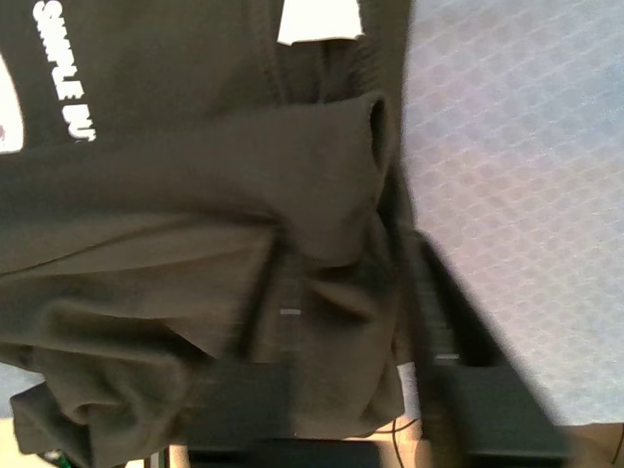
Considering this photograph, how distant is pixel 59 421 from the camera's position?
19.1 centimetres

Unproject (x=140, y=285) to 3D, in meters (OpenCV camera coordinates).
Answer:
(-0.065, 0.020, 0.159)

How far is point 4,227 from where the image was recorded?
5.88 inches

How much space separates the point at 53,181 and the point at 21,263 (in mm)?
37

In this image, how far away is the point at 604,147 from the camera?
14.8 centimetres

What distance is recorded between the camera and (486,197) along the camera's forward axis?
16.2 cm

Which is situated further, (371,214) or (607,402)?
(607,402)

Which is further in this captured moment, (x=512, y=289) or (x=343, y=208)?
(x=512, y=289)

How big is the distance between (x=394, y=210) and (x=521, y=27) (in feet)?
0.236

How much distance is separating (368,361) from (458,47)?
114mm

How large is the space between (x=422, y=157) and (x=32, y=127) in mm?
139

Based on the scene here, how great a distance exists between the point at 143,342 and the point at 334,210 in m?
0.101

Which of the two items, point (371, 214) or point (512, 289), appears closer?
point (371, 214)

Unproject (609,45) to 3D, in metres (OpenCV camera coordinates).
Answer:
(0.096, -0.061, 0.134)

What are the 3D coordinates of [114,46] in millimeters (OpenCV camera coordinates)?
(-63, -60, 133)

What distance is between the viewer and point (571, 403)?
0.203 metres

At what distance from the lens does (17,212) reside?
5.83 inches

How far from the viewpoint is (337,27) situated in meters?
0.128

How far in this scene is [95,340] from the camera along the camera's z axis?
0.169 meters

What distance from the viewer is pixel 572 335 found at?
0.186 meters

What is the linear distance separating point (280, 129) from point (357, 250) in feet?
0.155
